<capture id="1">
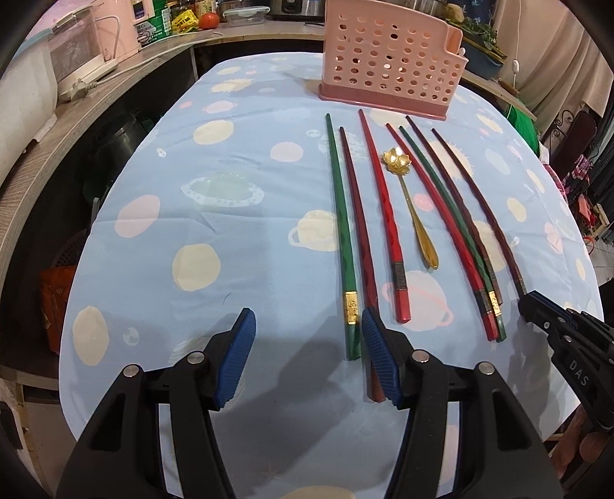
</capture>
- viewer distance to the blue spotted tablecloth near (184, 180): 179 mm
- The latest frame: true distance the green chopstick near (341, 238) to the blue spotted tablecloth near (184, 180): 141 mm
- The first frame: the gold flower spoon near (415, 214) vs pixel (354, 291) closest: pixel (354, 291)
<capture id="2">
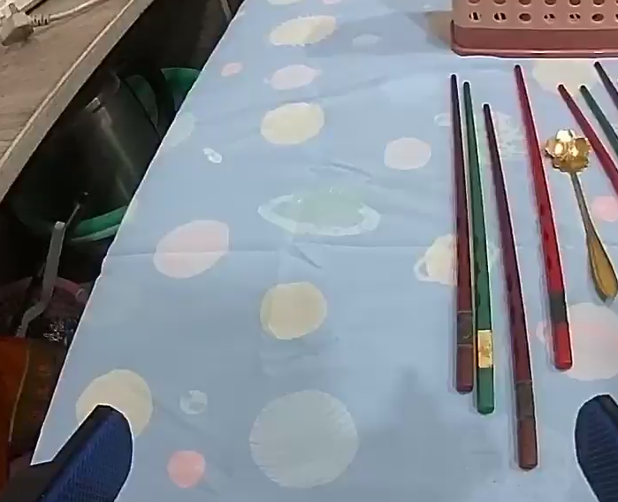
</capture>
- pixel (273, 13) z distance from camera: 507 mm
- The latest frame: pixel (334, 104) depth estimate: 379 mm
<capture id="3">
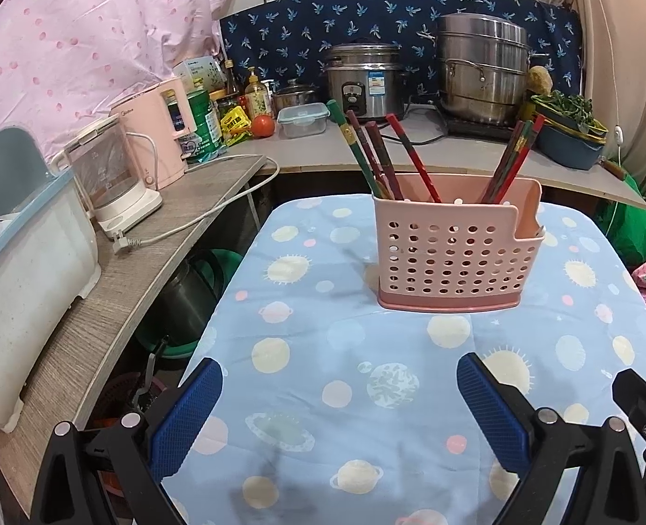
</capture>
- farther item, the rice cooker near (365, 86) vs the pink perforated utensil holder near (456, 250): the rice cooker
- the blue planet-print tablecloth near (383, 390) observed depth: 258 mm
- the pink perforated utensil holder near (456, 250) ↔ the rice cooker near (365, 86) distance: 667 mm
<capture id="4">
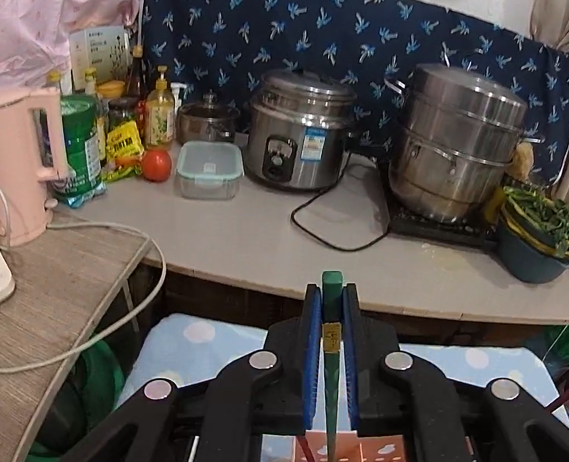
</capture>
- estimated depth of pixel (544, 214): 561 mm
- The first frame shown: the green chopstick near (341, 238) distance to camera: 156 mm
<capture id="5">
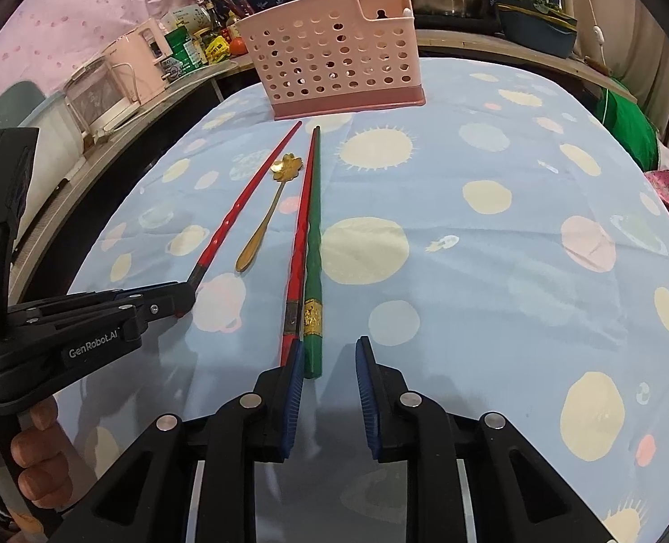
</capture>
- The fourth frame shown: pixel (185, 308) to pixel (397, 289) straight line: 473 mm
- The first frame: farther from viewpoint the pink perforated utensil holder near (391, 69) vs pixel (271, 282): the pink perforated utensil holder near (391, 69)
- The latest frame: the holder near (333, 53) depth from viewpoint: 221 mm
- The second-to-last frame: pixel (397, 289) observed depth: 581 mm
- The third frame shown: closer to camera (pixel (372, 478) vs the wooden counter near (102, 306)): pixel (372, 478)
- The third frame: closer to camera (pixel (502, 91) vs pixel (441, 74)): pixel (502, 91)
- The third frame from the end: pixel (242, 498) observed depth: 189 mm
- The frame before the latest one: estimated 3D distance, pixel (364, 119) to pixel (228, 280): 684 mm
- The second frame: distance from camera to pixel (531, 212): 281 mm
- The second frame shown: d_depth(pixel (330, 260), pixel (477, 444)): 80 mm
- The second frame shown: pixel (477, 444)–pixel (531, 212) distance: 135 mm
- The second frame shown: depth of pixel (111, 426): 103 mm
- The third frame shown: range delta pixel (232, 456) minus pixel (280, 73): -781 mm
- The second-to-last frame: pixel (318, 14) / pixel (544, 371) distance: 1006 mm
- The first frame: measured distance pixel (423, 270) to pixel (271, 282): 102 mm
